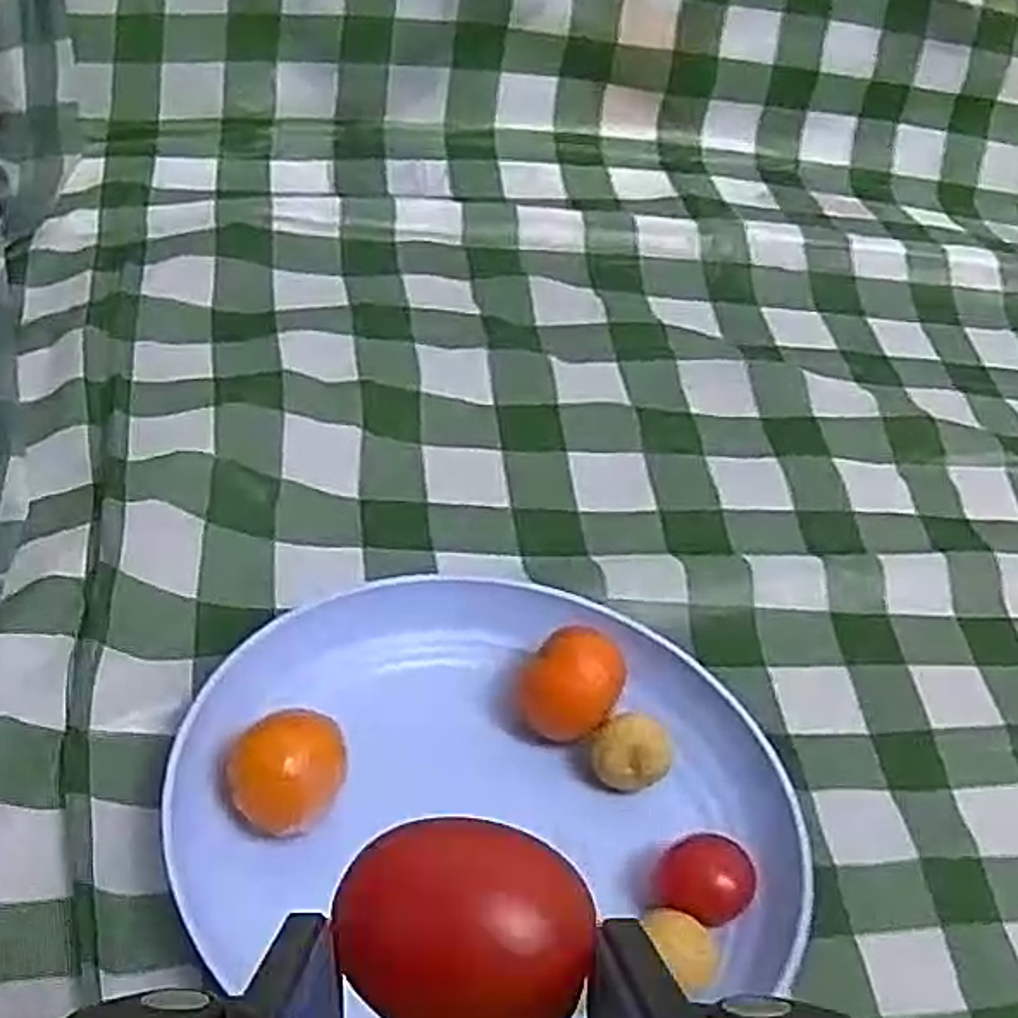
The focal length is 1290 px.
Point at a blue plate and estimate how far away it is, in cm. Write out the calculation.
Location: (405, 664)
Endpoints: (164, 782), (791, 786)
Span in the image = √((791 - 164)² + (786 - 782)²) = 627 px
Physical span ≈ 19.6 cm
Depth = focal length × physical span / span in the image = 1290 × 19.6 / 627 = 40.3 cm
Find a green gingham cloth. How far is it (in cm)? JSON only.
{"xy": [798, 81], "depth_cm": 66.7}
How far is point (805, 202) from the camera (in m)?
0.674
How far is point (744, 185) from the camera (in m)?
0.676
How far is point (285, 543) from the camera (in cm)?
46.4
